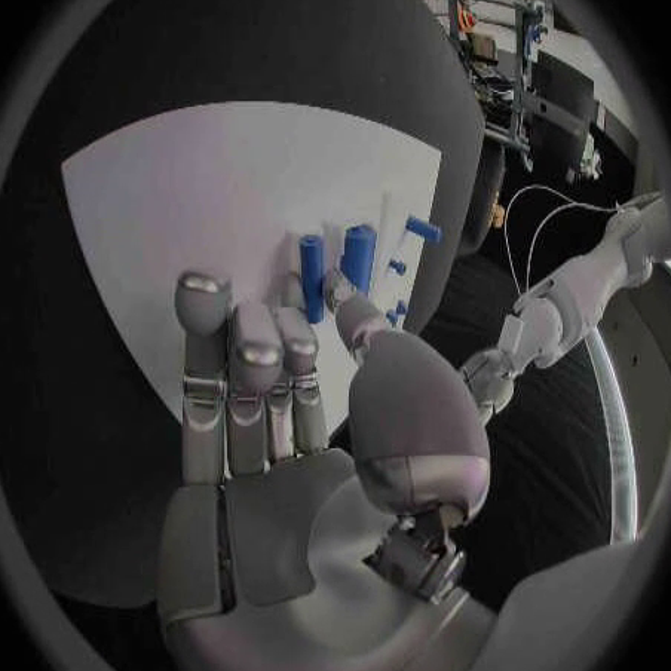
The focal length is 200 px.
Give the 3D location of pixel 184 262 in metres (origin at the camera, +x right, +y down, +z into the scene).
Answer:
(-0.077, -0.030, 0.082)

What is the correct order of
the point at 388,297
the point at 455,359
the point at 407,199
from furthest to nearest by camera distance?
the point at 455,359
the point at 388,297
the point at 407,199

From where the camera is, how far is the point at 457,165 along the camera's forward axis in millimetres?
312

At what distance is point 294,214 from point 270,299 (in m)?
0.050

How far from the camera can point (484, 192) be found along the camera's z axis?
963 millimetres

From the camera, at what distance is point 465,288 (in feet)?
5.224

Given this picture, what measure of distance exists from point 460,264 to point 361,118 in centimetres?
224.2

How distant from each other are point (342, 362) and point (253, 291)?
16.5 cm

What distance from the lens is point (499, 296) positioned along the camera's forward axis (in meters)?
1.632

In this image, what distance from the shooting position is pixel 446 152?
0.815ft

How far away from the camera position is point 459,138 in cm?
26.9

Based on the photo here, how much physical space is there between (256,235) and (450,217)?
0.462 metres

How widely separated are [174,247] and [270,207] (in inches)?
2.26

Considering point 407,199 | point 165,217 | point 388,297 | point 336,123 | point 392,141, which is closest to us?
point 165,217

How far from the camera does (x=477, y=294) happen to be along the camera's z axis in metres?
1.563

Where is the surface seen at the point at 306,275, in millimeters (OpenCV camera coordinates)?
(-19, -32, 128)

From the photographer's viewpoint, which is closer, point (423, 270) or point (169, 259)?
point (169, 259)

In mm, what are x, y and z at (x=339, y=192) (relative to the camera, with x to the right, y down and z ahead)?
(4, -87, 137)

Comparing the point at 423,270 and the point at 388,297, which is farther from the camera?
the point at 423,270

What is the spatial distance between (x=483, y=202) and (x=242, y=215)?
1.519 meters

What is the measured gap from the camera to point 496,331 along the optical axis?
1.298 metres

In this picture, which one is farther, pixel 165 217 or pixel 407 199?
pixel 407 199

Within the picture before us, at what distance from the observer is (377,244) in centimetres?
19.9
